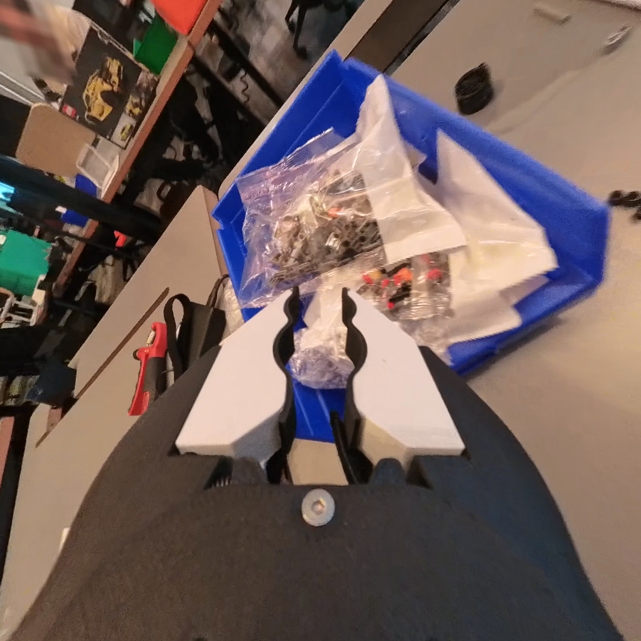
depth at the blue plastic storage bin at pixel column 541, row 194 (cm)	13.8
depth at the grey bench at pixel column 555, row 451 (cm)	18.0
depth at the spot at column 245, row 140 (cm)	173.6
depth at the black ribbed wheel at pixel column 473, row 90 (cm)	25.1
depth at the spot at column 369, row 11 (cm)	39.7
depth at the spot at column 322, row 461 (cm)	28.1
